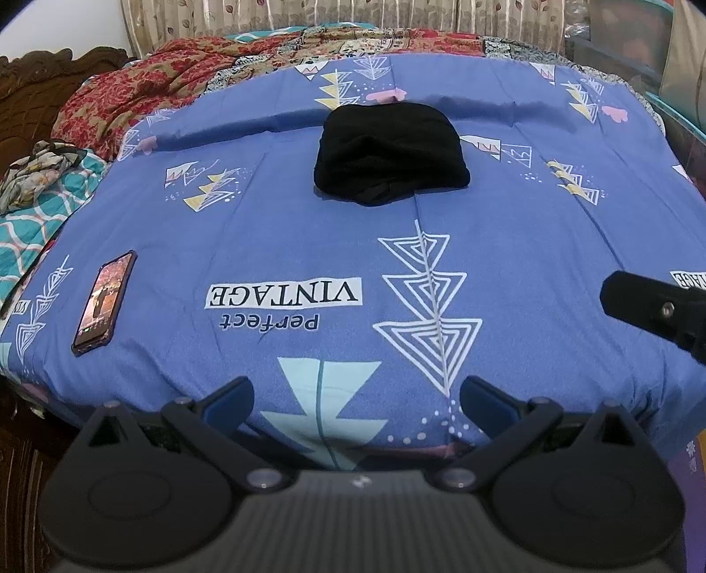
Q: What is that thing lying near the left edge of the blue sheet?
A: It is a smartphone with its screen lit up.
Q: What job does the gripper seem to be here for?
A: Folding or handling clothes
Q: Depth estimate for the phone seen at (105, 303), please.
A: 32.5 centimetres
Q: If I'm looking through this camera, how far away is the pants seen at (391, 152)?
A: 38.8 centimetres
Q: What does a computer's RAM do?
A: Holds data temporarily while programs run
Q: How far into the scene is the red patterned blanket seen at (146, 84), counting from the camera?
A: 65.2 centimetres
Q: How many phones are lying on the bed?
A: One
